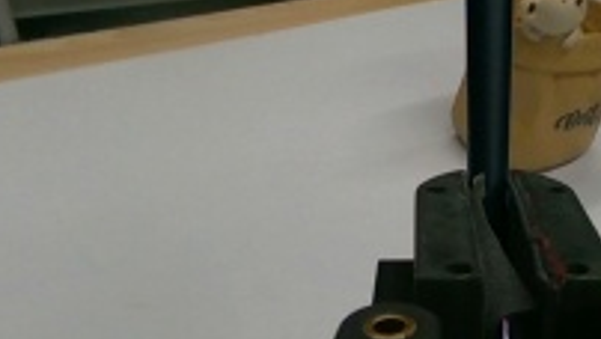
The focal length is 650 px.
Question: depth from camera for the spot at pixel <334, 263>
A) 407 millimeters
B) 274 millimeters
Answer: B)

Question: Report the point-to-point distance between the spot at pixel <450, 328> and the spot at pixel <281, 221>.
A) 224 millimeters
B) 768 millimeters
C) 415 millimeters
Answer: A)

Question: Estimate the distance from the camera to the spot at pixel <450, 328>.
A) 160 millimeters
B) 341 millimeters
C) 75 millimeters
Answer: C)

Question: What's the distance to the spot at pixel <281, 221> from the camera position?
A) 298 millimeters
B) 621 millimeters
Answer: A)

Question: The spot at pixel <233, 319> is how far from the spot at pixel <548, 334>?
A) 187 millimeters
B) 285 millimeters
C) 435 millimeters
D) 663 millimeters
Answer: A)

